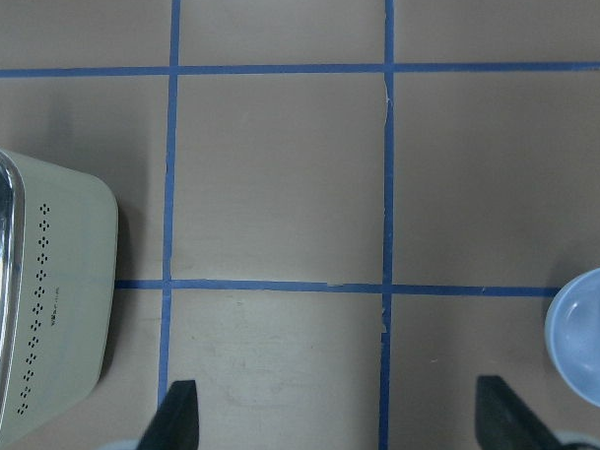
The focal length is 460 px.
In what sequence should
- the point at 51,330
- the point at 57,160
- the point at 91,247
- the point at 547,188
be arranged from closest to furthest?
the point at 51,330 < the point at 91,247 < the point at 547,188 < the point at 57,160

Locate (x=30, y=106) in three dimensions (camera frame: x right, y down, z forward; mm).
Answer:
(-306, -134, 514)

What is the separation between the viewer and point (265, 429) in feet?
1.590

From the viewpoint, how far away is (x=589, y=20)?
0.480 m

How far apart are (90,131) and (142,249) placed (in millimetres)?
146

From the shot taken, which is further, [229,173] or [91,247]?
[229,173]

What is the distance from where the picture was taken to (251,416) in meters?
0.486

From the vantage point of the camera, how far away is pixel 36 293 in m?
0.365

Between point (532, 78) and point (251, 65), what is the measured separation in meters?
0.301

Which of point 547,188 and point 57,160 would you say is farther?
point 57,160

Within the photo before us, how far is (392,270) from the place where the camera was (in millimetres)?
484

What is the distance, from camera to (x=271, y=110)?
498 mm

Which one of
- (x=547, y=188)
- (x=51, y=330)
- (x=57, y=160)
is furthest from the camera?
(x=57, y=160)

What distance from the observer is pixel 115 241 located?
0.482 m

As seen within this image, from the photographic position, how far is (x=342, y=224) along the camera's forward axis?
1.603 ft

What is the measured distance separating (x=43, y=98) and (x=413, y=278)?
1.497ft

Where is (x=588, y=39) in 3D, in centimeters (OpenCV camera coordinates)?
(30.6, -19.7, 47.9)

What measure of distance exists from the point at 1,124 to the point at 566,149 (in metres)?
0.621

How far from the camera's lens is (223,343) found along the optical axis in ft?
1.610

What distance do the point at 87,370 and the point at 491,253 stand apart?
426 millimetres

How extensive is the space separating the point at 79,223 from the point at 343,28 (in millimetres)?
338

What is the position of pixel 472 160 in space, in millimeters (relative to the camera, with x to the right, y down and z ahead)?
(183, -69, 483)

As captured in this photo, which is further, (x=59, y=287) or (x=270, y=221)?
(x=270, y=221)
